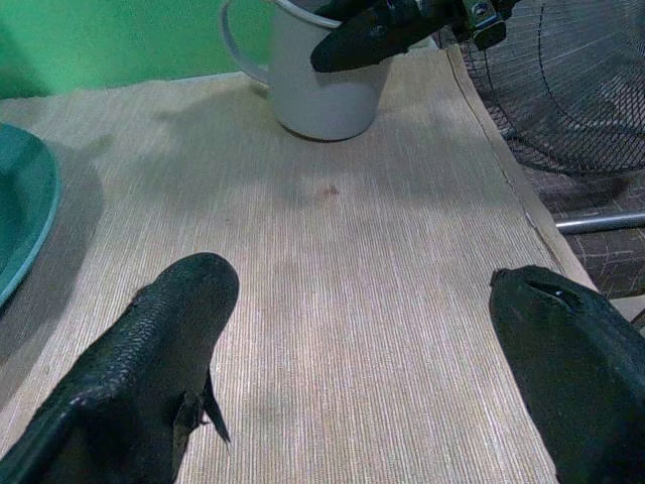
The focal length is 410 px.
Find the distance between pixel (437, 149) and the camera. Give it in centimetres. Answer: The camera is 25.8 centimetres from pixel (437, 149).
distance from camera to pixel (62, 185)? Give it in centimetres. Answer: Maybe 25.8 centimetres.
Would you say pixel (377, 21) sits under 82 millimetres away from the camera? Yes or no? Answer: no
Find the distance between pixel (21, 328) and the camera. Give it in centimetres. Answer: Somewhere near 19.5 centimetres.
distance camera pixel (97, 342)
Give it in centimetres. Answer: Depth: 6.5 centimetres.
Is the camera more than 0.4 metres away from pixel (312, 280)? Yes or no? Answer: no
